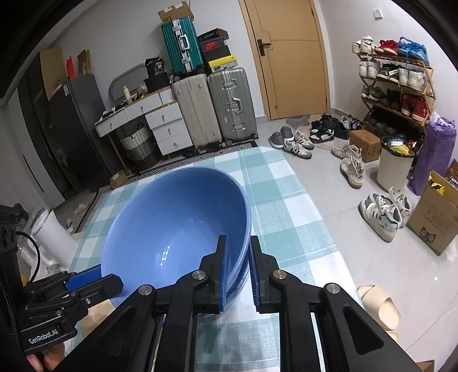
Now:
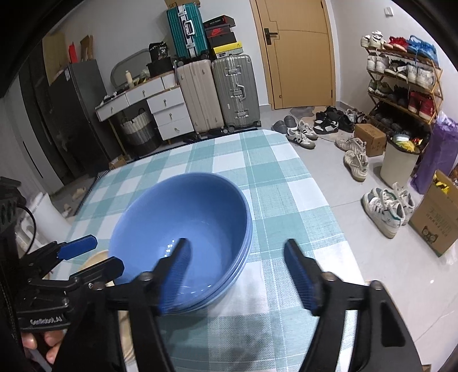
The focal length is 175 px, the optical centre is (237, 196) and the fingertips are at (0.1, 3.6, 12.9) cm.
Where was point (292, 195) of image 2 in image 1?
[288, 212]
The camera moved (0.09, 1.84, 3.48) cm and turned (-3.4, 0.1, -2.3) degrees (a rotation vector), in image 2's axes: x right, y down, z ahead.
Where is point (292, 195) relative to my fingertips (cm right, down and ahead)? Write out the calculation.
In image 1: (288, 212)
Lens distortion: small
Corrected for the turn = (288, 212) rotated by (3.4, -0.1, 2.3) degrees = (287, 204)
Parallax in y = 204 − 195 = 9 px, too small to triangulate
Depth by eye ≈ 34.3 cm
Right of the camera ≈ 11.0 cm
Down from the camera ≈ -0.1 cm
Offset = (right, down, depth) − fingertips = (11.0, -0.1, 34.3) − (0.1, 3.6, 12.9) = (10.9, -3.7, 21.4) cm
Is that point where the fingertips would close? no
